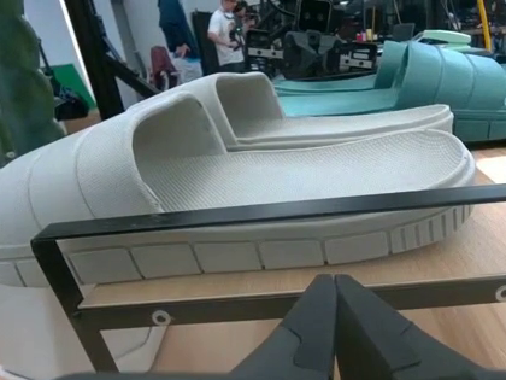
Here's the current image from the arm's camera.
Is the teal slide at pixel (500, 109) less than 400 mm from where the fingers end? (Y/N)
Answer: Y.
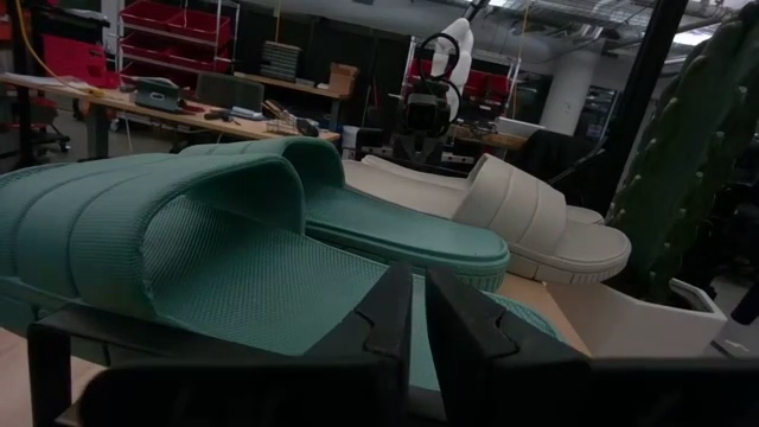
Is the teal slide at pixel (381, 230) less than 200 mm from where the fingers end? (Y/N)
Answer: Y.
